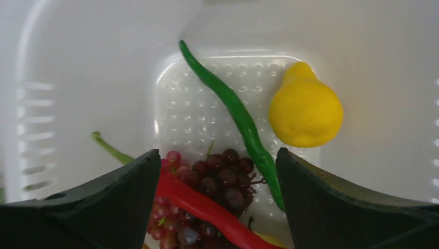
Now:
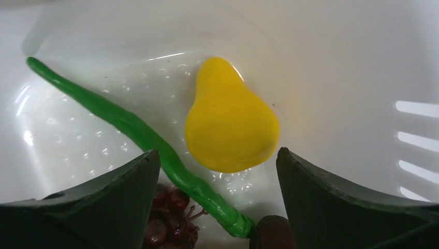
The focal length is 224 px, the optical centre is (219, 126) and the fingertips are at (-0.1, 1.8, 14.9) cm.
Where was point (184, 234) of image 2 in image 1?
[246, 189]
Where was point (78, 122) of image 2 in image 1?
[191, 92]
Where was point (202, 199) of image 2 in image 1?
[265, 167]
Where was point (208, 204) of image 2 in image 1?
[270, 173]
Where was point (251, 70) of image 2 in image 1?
[326, 75]
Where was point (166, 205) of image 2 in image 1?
[236, 165]
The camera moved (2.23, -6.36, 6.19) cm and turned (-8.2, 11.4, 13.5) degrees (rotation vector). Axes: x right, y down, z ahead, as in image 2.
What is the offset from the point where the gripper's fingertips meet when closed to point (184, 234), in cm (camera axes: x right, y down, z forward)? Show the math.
In image 1: (246, 189)
Lens distortion: small
With the camera's turn undone = (246, 189) rotated by (8.2, -11.4, -13.5) degrees = (211, 153)
Disparity in y = 153 - 234 = -81 px
Pixels from centre = 153 - 126 = 27 px
Depth = (focal length · move down - pixels from centre · move ahead) / disparity = (224 · (-6.36) - 27 · 6.19) / (-81) = (-1424.64 - 167.13) / (-81) = -1591.77 / (-81) = 19.7 cm
Right of the camera = (x - centre x) · depth / focal length = (184 - 219) · 19.7 / 224 = -3.1 cm
Down from the camera = (y - centre y) · depth / focal length = (234 - 126) · 19.7 / 224 = 9.5 cm
Offset = (right, down, depth) - fingertips = (-3.1, 9.5, 19.7) - (-0.1, 1.8, 14.9) = (-3.0, 7.7, 4.8) cm
Between the fingers? no
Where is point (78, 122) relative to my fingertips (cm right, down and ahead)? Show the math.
In image 1: (191, 92)
Lens distortion: small
With the camera's turn undone = (191, 92) rotated by (8.2, -11.4, -13.5) degrees = (131, 70)
Disparity in x = 131 - 78 = 53 px
Pixels from centre = 131 - 219 = -88 px
Depth = (focal length · move right - pixels from centre · move ahead) / disparity = (224 · 2.23 - (-88) · 6.19) / 53 = (499.52 - (-544.72)) / 53 = 1044.24 / 53 = 19.7 cm
Right of the camera = (x - centre x) · depth / focal length = (78 - 219) · 19.7 / 224 = -12.4 cm
Down from the camera = (y - centre y) · depth / focal length = (122 - 126) · 19.7 / 224 = -0.4 cm
Offset = (right, down, depth) - fingertips = (-12.4, -0.4, 19.7) - (-0.1, 1.8, 14.9) = (-12.3, -2.2, 4.8) cm
Between the fingers? no
